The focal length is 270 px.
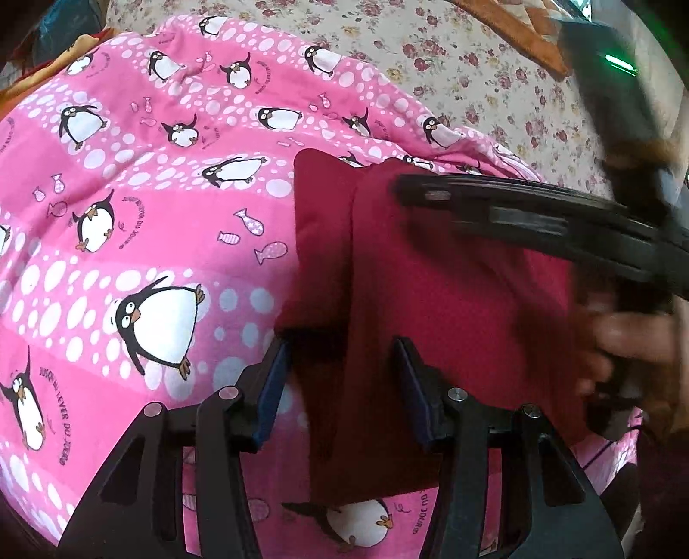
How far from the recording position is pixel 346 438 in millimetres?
93

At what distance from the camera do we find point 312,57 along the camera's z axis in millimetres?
256

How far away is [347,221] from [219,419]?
0.118m

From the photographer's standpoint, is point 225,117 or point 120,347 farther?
point 225,117

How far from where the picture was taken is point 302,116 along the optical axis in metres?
0.287

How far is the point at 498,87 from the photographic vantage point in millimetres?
298

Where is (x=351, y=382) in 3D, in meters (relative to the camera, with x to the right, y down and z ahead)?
(0.004, 0.041, 0.104)

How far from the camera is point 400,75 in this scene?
295 millimetres

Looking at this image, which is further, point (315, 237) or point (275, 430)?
point (315, 237)

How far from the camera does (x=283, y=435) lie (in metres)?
0.099

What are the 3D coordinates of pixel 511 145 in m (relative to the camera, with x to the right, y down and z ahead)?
(0.295, -0.236, 0.345)

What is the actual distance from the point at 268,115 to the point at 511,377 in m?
0.346

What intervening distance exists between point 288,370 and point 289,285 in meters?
0.050

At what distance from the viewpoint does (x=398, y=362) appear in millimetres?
103

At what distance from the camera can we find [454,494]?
0.039 metres

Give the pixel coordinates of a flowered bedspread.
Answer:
[473, 65]

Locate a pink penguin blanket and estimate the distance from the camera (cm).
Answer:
(142, 215), 14.3 cm

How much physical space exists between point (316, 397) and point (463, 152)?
0.368m

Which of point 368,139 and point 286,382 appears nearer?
point 286,382
